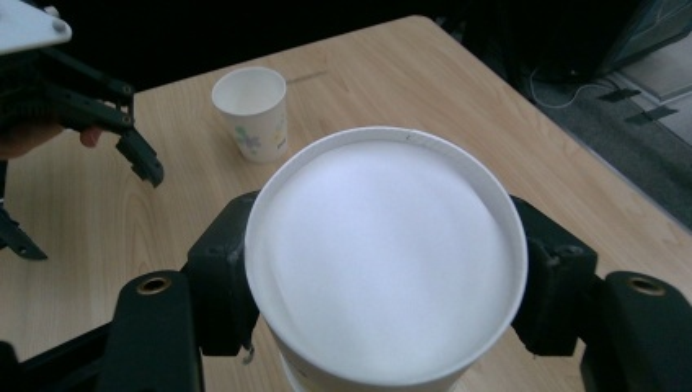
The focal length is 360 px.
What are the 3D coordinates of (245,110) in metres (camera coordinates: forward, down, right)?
(0.378, -0.093, -0.106)

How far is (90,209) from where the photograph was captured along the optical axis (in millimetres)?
359

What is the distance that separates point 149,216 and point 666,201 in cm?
144.8

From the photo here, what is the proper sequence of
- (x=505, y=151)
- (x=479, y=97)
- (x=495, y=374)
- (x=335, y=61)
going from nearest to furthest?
(x=495, y=374) → (x=505, y=151) → (x=479, y=97) → (x=335, y=61)

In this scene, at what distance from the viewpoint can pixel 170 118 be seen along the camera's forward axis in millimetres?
437

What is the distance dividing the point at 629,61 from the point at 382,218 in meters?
1.938

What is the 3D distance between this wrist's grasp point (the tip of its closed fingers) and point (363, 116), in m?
0.336

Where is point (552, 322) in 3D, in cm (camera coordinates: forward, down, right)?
(7.1, 2.5, 4.2)

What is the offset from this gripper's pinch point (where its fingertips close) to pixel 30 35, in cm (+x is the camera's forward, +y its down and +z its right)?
(6.8, -9.1, -16.9)

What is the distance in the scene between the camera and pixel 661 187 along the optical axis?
1.156 metres

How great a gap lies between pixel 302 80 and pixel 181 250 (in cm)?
26.9

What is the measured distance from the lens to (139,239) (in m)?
0.338

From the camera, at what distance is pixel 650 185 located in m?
1.162

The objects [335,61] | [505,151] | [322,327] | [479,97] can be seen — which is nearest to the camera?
[322,327]

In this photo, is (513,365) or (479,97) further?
(479,97)

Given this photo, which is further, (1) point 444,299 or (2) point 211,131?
(2) point 211,131

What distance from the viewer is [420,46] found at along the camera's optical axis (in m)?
0.517

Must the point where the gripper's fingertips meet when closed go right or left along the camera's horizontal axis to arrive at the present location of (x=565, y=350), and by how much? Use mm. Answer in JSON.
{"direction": "right", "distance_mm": 37}

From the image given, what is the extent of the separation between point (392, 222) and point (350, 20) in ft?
2.395

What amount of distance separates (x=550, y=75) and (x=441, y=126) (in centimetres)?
136.0

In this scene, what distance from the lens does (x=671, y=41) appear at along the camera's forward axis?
1545mm

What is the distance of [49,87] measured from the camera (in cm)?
21.9

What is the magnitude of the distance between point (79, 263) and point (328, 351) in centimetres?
35.6

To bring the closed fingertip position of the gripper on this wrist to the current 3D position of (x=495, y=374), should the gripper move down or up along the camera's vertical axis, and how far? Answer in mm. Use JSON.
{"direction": "down", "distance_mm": 126}

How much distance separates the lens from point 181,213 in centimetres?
35.4

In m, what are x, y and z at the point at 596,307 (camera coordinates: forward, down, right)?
(0.065, 0.020, 0.046)

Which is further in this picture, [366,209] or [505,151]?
[505,151]
